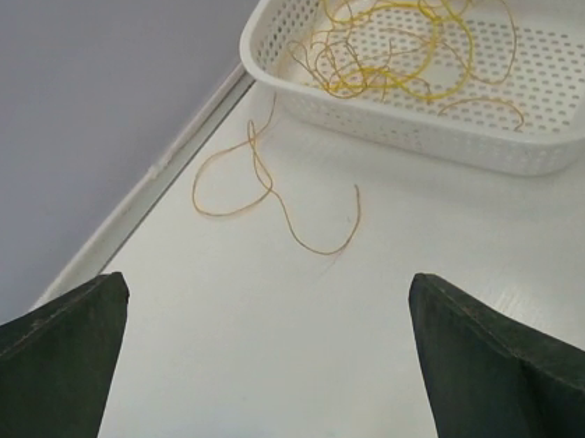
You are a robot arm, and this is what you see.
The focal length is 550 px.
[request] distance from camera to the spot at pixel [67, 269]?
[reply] 0.567 m.
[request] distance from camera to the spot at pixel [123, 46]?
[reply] 0.519 m.
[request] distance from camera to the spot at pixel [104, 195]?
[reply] 0.576 m.
